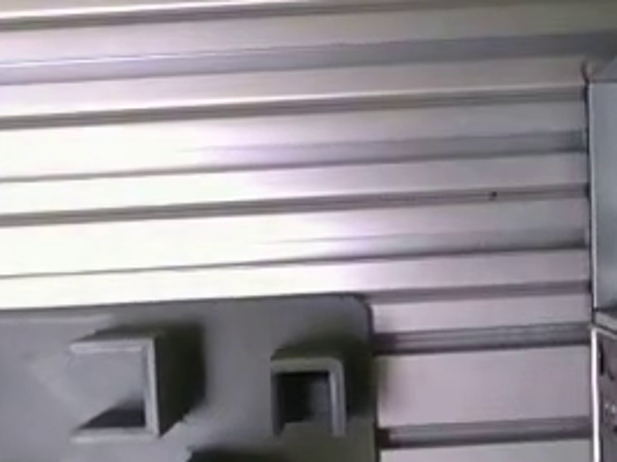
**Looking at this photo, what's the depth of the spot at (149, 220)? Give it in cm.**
38.2 cm

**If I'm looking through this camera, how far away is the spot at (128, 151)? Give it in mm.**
383 mm

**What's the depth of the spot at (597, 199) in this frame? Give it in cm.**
35.8 cm

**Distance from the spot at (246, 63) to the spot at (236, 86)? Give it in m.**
0.010 m

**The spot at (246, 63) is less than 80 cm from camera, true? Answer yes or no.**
yes

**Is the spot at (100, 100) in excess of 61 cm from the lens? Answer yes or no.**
no

